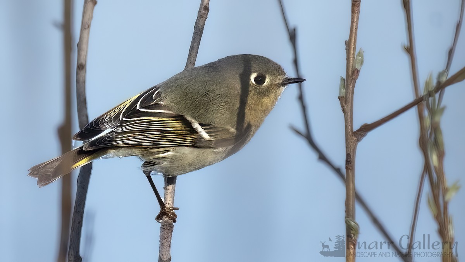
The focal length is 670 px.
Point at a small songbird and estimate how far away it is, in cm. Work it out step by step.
Position in the image: (181, 122)
Endpoints: (30, 176), (302, 78)
Apparent size = sqrt((302 - 30)^2 + (176 - 78)^2) = 289 px
Actual size: about 9.7 cm
Depth = focal length * actual size / apparent size = 670 * 9.7 / 289 = 22.5 cm
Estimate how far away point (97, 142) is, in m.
0.208
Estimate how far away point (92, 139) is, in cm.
21.0
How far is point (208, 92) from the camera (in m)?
0.226
